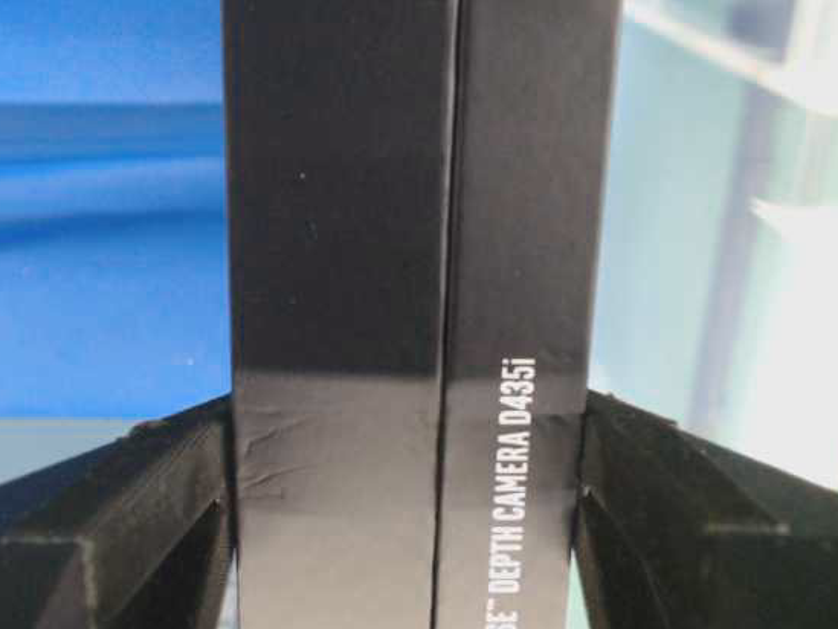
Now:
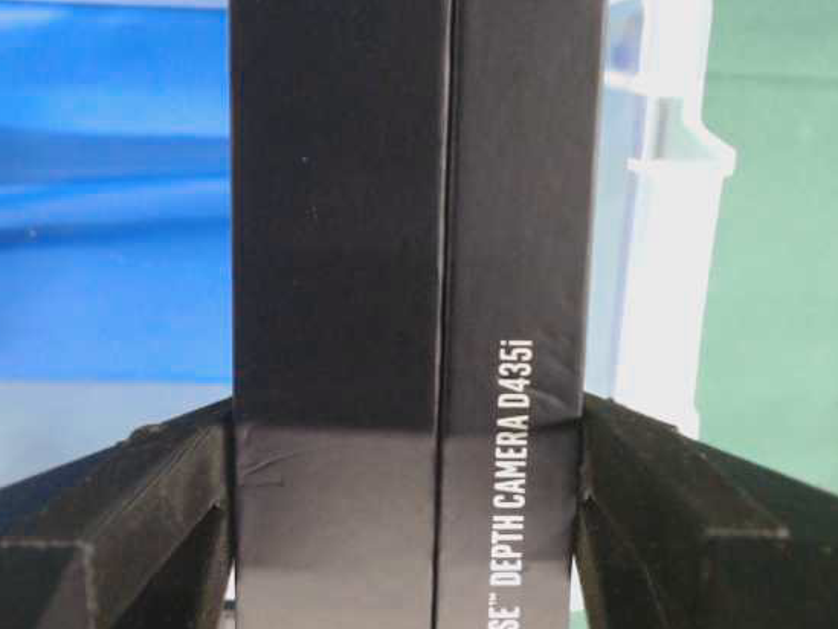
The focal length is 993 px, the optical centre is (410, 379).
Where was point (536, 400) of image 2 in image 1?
moved
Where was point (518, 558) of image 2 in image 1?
moved
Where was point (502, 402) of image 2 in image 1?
moved
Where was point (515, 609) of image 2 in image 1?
moved
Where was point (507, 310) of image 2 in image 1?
moved
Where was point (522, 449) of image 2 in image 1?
moved
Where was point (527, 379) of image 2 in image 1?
moved
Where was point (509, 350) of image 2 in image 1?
moved
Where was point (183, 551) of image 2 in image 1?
on the gripper
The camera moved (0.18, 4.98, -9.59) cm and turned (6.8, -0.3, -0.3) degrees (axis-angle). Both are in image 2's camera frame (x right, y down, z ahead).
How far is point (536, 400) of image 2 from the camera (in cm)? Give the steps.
Match in image 1: it moved, so can't triangulate
Estimated depth ≈ 13.6 cm
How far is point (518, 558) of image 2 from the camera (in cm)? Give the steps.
Match in image 1: it moved, so can't triangulate
Estimated depth ≈ 14.6 cm
